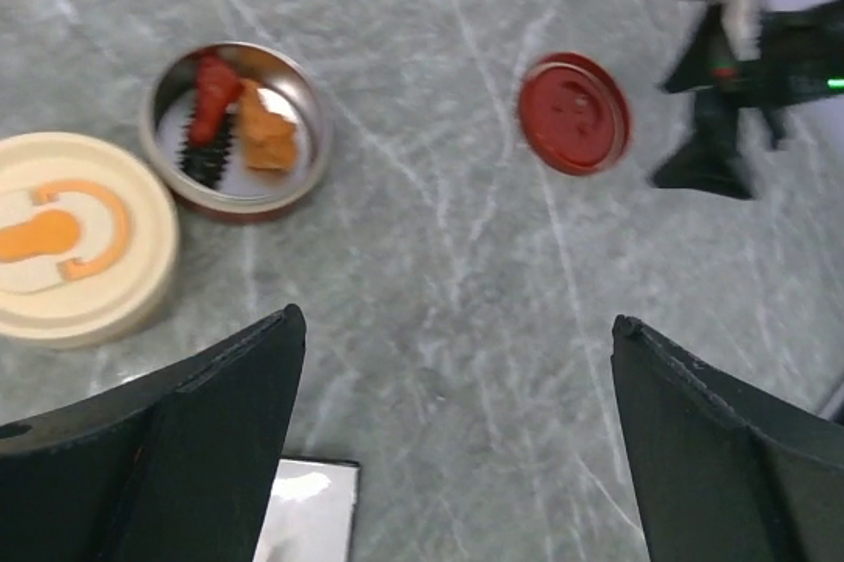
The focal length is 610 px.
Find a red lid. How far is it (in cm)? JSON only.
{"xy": [573, 117], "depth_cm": 56.6}
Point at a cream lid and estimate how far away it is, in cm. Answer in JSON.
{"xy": [80, 218], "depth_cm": 32.8}
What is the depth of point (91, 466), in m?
0.07
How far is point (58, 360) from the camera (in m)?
0.36
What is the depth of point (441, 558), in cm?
43.1
